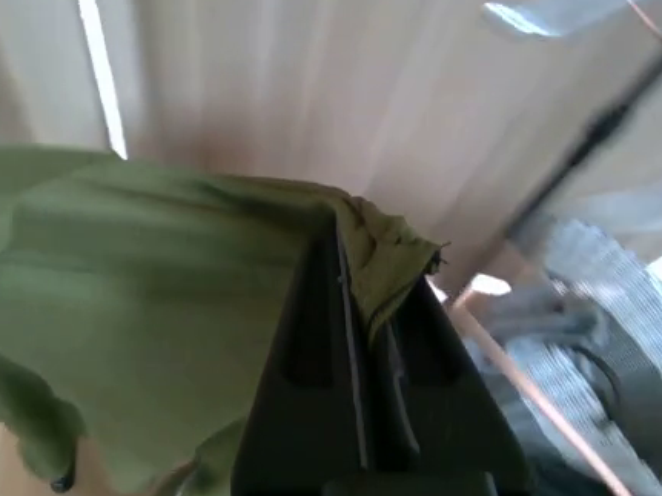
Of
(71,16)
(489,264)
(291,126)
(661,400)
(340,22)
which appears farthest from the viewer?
(489,264)

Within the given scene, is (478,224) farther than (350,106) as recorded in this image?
Yes

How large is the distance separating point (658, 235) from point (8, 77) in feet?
4.541

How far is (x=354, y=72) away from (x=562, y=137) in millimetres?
425

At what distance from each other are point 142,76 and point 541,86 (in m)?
0.582

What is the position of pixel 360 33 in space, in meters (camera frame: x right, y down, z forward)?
(0.035, -0.272, 0.636)

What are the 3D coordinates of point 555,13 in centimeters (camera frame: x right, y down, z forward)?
(29.4, -31.0, 67.1)

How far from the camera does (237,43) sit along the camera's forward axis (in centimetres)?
59.7

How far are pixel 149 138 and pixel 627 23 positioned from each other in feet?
2.216

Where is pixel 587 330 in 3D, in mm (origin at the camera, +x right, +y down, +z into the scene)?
(371, 121, 736)

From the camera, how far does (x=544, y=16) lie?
2.210 ft

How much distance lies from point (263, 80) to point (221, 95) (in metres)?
0.074

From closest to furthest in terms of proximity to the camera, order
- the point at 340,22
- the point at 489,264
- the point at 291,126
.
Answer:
the point at 340,22 < the point at 291,126 < the point at 489,264

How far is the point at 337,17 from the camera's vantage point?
62.9 cm

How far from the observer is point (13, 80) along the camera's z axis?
0.630m

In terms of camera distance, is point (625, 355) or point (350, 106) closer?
point (350, 106)

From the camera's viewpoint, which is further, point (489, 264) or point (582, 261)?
point (489, 264)

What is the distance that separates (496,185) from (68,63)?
0.755 meters

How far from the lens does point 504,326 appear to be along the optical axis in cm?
81.2

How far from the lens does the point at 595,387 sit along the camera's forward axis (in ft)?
2.549

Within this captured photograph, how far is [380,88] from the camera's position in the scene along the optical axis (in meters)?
0.691

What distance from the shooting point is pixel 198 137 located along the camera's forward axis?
754mm

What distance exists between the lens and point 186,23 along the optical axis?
600 mm
